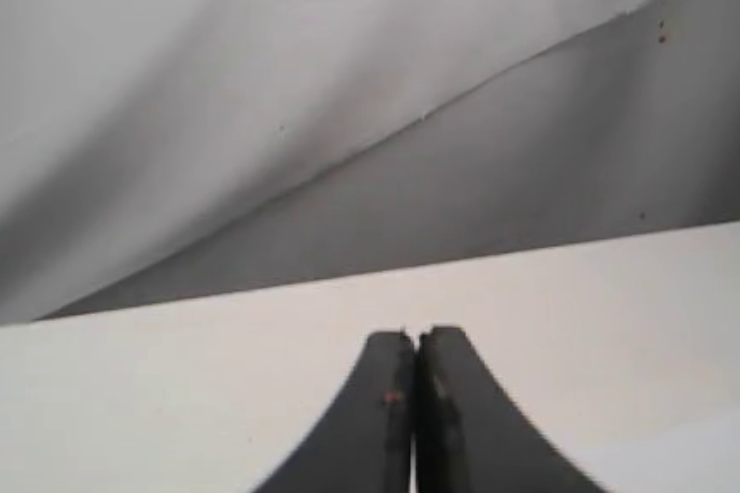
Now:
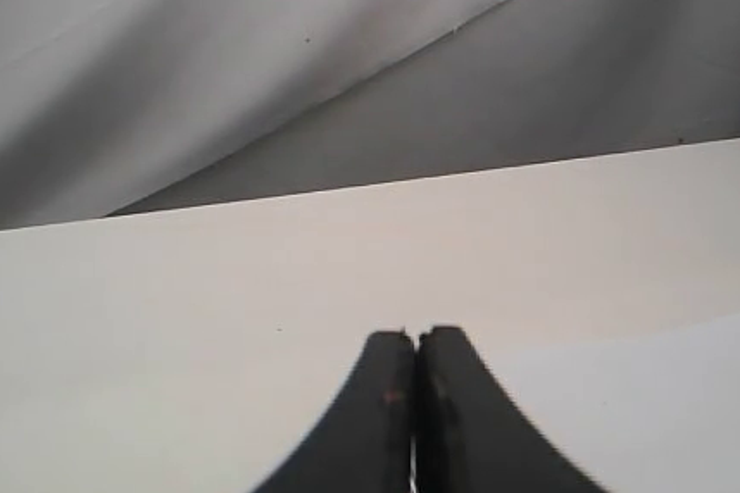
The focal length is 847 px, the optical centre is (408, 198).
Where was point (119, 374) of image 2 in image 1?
[94, 491]
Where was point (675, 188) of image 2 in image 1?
[637, 283]
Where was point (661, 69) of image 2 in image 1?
[623, 152]
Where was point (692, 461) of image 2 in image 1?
out of view
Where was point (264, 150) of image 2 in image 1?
[237, 235]
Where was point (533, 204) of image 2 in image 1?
[501, 300]
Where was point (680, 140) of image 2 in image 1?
[643, 219]
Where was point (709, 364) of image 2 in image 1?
[670, 474]
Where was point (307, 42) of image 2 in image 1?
[281, 130]
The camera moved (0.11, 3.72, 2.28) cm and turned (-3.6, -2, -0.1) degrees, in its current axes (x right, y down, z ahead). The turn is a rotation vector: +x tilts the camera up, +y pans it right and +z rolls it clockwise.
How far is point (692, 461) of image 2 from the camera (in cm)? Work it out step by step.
In image 1: out of view, so can't triangulate
Estimated depth ≈ 42.3 cm
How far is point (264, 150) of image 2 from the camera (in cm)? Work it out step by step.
In image 1: (237, 235)
Lens distortion: small
Corrected for the turn = (237, 235) rotated by (3.6, 2, 0.1) degrees = (268, 181)
Disparity in y = 181 − 150 = 31 px
Pixels from centre = 181 − 198 = -17 px
Depth = (focal length × move down − pixels from centre × move ahead) / disparity = (847 × 3.72 − (-17) × 2.28) / 31 = (3150.84 − (-38.76)) / 31 = 3189.6 / 31 = 102.9 cm
